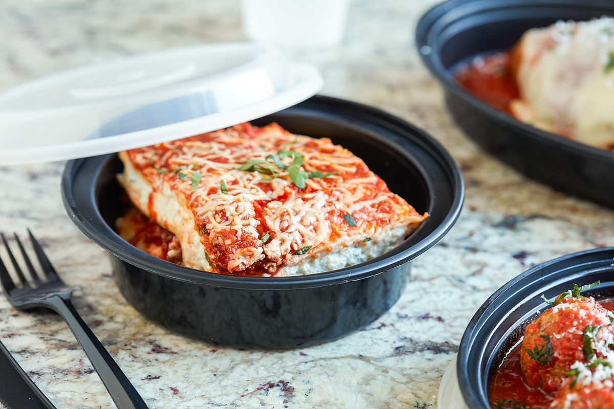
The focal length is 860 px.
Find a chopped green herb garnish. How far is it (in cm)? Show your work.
Position in the image: (280, 165)
Endpoints: (237, 167), (335, 174)
Size in pixels = √((335 − 237)² + (174 − 167)²) = 98 px
Actual size ≈ 4.8 cm
Depth = focal length × actual size / size in pixels = 860 × 4.8 / 98 = 42.1 cm
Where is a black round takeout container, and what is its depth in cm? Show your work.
Position in the image: (280, 295)
Endpoints: (117, 280), (461, 194)
Size in pixels = √((461 − 117)² + (280 − 194)²) = 355 px
Actual size ≈ 16.0 cm
Depth = focal length × actual size / size in pixels = 860 × 16.0 / 355 = 38.8 cm
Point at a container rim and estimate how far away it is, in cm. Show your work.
Position in the image: (279, 282)
Endpoints: (92, 240), (463, 197)
Size in pixels = √((463 − 92)² + (240 − 197)²) = 373 px
Actual size ≈ 16.0 cm
Depth = focal length × actual size / size in pixels = 860 × 16.0 / 373 = 36.9 cm
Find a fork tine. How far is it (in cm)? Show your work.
Position in the image: (27, 262)
Endpoints: (15, 233), (39, 285)
Size in pixels = √((39 − 15)² + (285 − 233)²) = 57 px
Actual size ≈ 2.8 cm
Depth = focal length × actual size / size in pixels = 860 × 2.8 / 57 = 42.2 cm
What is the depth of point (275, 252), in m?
0.369
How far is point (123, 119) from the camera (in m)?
0.402
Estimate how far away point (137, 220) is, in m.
0.444
